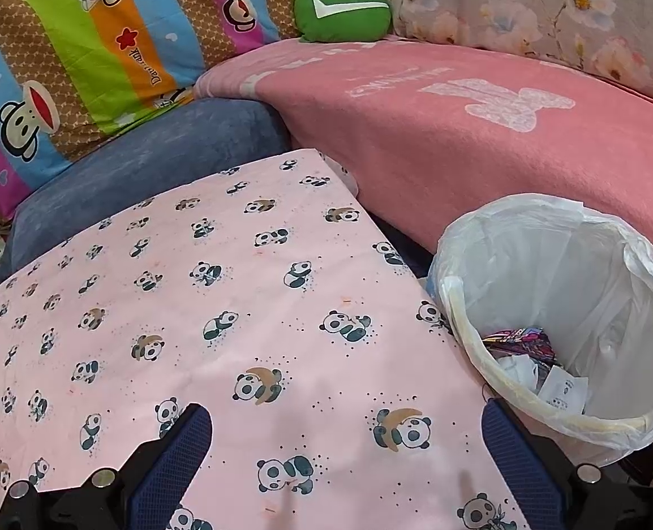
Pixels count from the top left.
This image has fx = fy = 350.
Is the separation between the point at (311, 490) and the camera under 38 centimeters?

Yes.

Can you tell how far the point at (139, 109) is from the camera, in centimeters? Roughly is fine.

90 centimeters.

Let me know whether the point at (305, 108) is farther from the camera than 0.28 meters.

Yes.

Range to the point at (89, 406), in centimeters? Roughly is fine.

23 centimeters.

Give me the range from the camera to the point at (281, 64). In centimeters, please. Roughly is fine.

84 centimeters.

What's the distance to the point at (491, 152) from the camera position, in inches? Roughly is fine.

16 inches.

